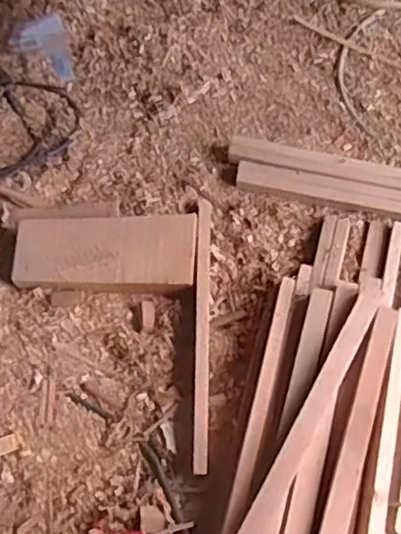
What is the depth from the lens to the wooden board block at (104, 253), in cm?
77.3
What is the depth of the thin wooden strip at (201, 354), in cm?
73.1
